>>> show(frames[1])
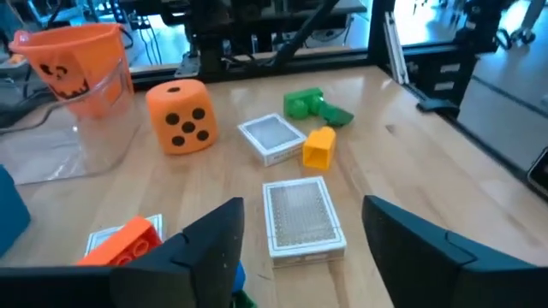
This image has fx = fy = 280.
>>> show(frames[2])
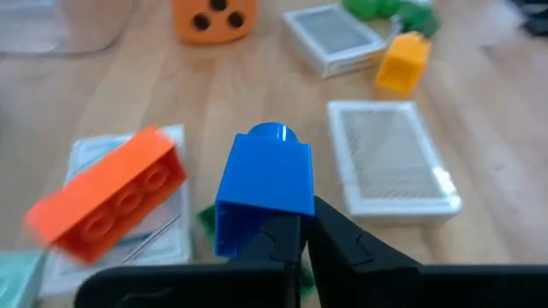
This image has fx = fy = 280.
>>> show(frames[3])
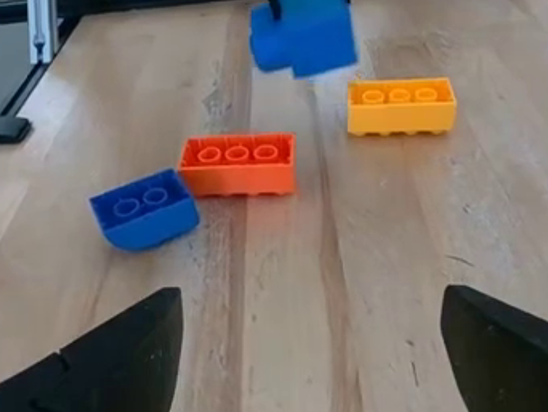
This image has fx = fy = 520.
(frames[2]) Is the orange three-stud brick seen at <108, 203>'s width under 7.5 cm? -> yes
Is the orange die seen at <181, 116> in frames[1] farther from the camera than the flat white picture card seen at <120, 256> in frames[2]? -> yes
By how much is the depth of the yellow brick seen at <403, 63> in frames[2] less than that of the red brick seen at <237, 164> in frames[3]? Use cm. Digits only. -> 6.3
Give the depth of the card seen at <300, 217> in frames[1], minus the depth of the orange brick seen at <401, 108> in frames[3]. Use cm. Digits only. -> -6.1
